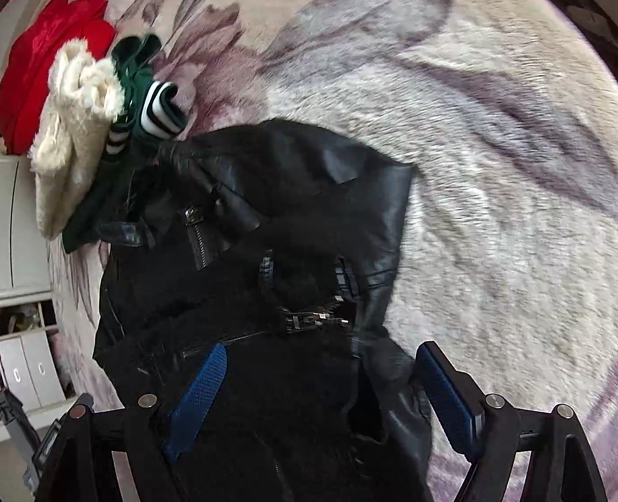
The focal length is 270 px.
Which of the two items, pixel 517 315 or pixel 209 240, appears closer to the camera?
pixel 517 315

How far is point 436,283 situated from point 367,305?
48 millimetres

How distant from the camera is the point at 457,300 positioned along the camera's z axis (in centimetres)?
15.4

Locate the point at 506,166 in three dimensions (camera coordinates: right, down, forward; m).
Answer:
(0.132, -0.059, 0.143)

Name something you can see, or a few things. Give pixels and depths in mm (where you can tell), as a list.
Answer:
- red garment (42, 62)
- plush floral blanket (500, 199): 145 mm
- buckled strap (314, 317)
- cream fluffy garment (73, 146)
- black leather jacket (251, 253)

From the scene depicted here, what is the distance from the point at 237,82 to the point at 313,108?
103mm

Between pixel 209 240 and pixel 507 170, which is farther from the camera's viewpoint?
pixel 209 240

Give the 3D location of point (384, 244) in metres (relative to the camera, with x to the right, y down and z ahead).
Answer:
(0.045, -0.004, 0.159)

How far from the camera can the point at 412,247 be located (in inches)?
6.61

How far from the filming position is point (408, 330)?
170mm

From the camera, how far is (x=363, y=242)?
159mm

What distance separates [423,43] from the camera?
6.26 inches

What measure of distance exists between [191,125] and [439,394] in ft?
1.061

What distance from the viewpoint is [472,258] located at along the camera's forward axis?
0.500ft

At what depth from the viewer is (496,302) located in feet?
0.473

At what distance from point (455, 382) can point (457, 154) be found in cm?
14.8

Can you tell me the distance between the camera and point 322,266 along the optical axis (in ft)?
0.529
